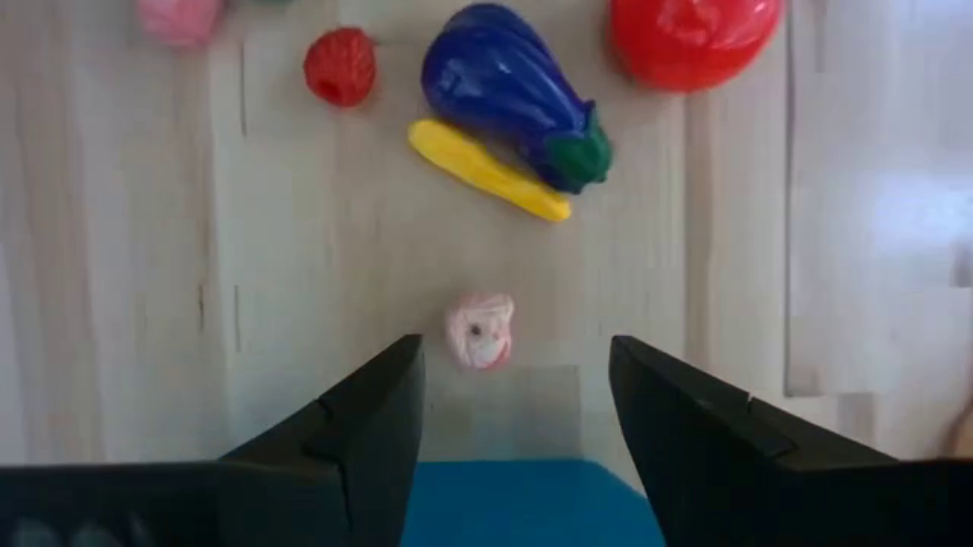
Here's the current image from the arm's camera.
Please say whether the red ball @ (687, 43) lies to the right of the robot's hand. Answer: yes
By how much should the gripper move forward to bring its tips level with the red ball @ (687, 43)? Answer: roughly 3.1 inches
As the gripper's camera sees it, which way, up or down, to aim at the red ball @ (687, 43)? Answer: up
